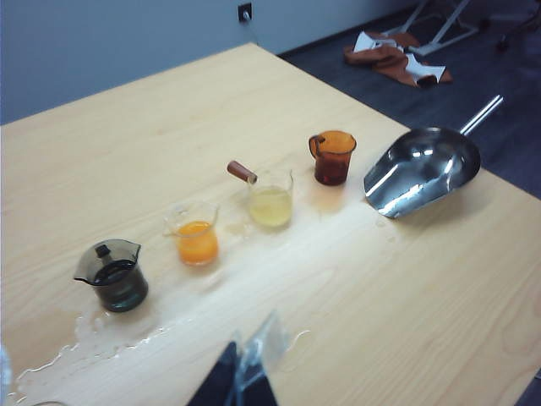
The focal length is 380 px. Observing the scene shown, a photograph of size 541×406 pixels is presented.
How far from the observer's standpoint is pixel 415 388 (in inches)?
14.60

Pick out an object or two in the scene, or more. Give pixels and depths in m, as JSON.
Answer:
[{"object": "table", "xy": [423, 295], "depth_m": 0.442}, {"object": "scoop", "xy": [423, 168], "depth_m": 0.558}]

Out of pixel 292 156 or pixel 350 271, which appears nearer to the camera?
pixel 350 271

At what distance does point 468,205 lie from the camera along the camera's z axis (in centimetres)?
54.6

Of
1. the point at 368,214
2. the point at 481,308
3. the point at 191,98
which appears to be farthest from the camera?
the point at 191,98

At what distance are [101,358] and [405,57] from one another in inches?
102.50

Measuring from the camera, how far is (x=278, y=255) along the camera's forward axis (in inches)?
18.94

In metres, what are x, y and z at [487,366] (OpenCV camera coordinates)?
(0.210, 0.163, 0.385)

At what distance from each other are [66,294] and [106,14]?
5.339 feet

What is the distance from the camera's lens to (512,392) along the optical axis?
368mm

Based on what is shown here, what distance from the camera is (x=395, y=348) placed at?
0.398m

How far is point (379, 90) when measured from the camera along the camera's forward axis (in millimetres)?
2320

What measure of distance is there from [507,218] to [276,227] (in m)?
0.317

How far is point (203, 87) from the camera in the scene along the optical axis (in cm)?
77.2

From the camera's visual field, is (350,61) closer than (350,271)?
No

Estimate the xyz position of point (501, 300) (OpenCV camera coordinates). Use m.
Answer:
(0.254, 0.110, 0.438)

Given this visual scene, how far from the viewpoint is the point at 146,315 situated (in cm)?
42.2

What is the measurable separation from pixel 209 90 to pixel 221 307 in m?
0.482
